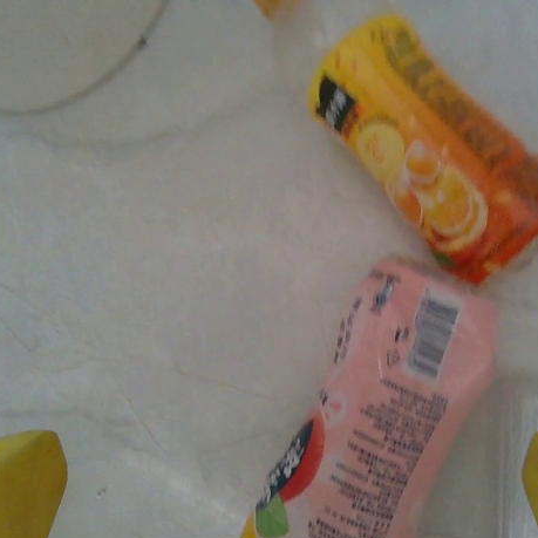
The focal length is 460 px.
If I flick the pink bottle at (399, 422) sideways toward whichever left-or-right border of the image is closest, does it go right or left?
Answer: Right
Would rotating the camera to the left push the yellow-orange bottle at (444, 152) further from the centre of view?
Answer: Yes
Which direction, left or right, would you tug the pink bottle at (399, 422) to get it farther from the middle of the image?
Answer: Right
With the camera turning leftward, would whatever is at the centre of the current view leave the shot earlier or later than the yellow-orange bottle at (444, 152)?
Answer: Later
